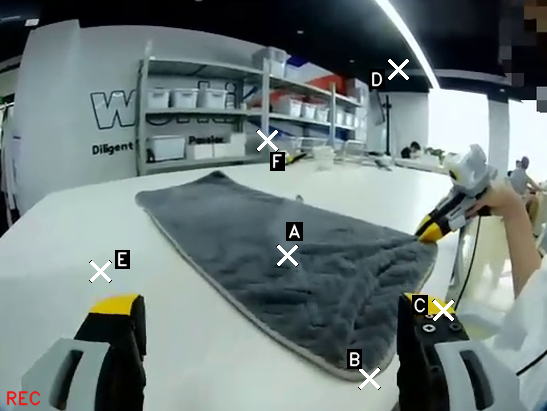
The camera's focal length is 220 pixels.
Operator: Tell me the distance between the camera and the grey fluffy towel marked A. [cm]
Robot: 29.1 centimetres
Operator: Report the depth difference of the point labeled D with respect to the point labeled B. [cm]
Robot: 357.8 centimetres
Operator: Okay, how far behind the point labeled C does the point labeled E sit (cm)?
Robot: 14.9 centimetres
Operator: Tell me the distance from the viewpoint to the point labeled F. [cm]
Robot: 264.0 centimetres
